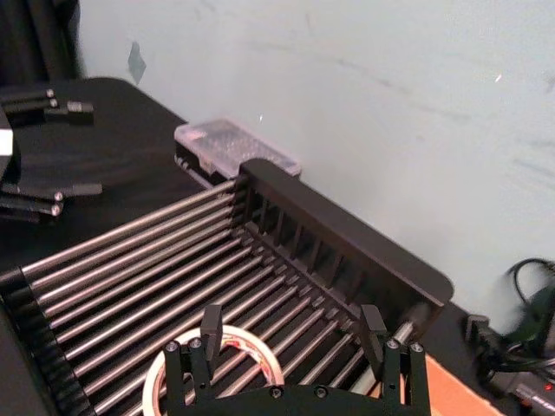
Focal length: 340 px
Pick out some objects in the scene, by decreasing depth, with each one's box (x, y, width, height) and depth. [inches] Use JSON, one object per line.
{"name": "clear plastic box", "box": [174, 119, 127, 60], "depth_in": 16.9}
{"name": "black metal dish rack", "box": [0, 159, 453, 257], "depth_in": 13.3}
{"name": "white tape roll", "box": [142, 325, 142, 91], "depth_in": 10.1}
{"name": "orange box", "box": [370, 355, 133, 61], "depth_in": 9.8}

